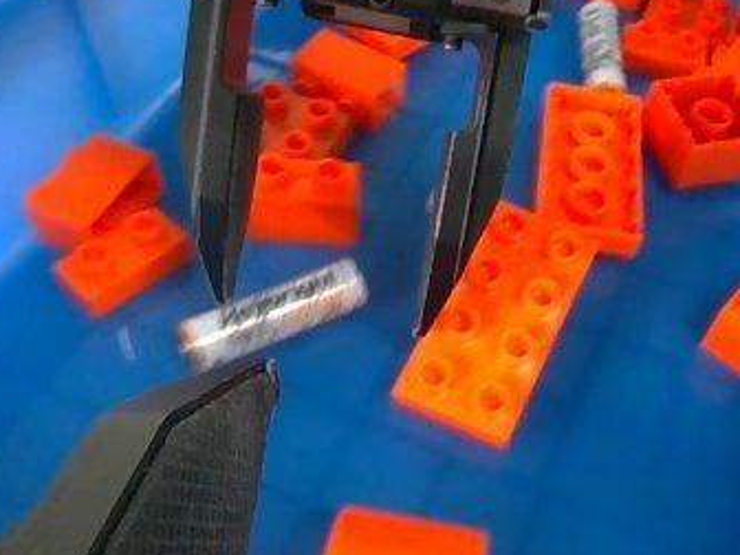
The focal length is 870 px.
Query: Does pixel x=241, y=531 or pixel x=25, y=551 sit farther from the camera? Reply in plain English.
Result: From the camera's viewpoint, the farther of pixel x=241, y=531 and pixel x=25, y=551 is pixel x=241, y=531.
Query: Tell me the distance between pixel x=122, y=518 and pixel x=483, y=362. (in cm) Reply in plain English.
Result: The direct distance between pixel x=122, y=518 and pixel x=483, y=362 works out to 14.5cm.
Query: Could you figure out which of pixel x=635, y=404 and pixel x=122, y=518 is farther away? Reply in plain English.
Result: Of the two, pixel x=635, y=404 and pixel x=122, y=518, the farther is pixel x=635, y=404.
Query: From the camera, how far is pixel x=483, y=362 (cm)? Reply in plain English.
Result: Pixel x=483, y=362 appears at a camera distance of 20.6cm.
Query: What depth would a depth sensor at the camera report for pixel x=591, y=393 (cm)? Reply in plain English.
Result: The estimated depth of pixel x=591, y=393 from the camera is 21.7cm.
